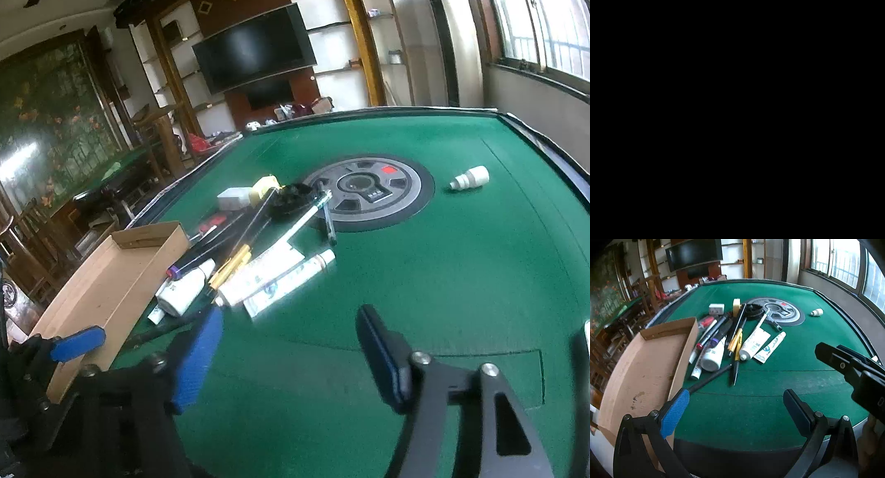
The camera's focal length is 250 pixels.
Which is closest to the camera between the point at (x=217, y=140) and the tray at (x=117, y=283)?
the tray at (x=117, y=283)
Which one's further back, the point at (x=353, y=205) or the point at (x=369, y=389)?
the point at (x=353, y=205)
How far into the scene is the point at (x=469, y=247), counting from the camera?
approximately 212 mm
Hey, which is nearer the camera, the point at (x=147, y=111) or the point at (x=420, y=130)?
the point at (x=420, y=130)
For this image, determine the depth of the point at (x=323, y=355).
approximately 177 mm
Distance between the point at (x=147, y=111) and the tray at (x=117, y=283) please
approximately 3580 mm
